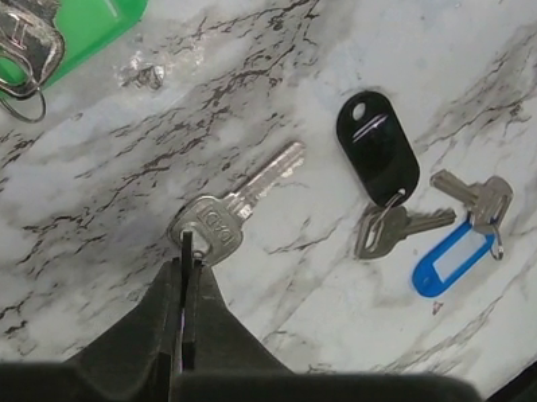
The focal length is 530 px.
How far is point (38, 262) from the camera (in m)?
0.153
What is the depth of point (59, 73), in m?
0.132
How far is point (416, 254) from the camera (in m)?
0.227
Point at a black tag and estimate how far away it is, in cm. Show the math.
Pixel: (370, 133)
Opposite edges: (351, 162), (404, 136)
Apparent size = sqrt((404 - 351)^2 + (162 - 136)^2) = 59 px
Actual size: about 2.2 cm
Depth = focal length * actual size / apparent size = 530 * 2.2 / 59 = 19.8 cm
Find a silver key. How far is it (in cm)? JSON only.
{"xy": [214, 221], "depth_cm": 17.3}
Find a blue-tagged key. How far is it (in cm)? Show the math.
Pixel: (463, 248)
Opposite edges: (418, 289), (478, 234)
Apparent size = sqrt((478 - 418)^2 + (289 - 234)^2) = 81 px
Actual size: about 3.8 cm
Depth = focal length * actual size / apparent size = 530 * 3.8 / 81 = 24.9 cm
